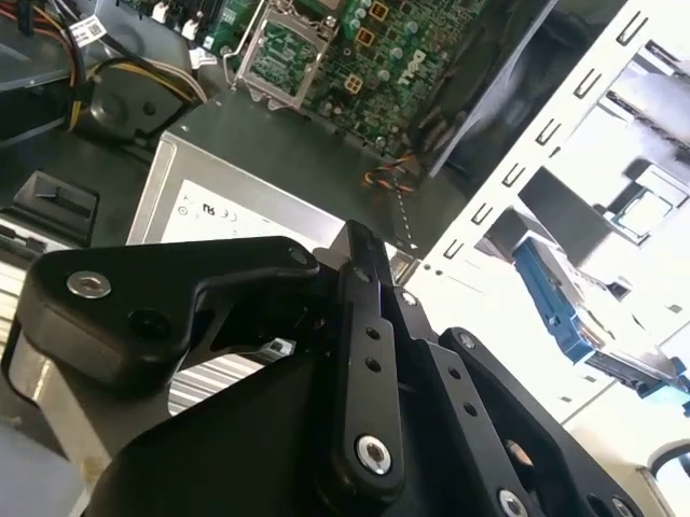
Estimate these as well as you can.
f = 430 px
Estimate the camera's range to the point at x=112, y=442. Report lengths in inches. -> 2.4
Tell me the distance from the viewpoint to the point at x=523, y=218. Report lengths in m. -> 0.368
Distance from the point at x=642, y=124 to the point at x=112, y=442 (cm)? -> 40.9
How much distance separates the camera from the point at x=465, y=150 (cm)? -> 20.2
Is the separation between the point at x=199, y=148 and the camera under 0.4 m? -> yep
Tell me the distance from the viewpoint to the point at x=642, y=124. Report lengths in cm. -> 33.7
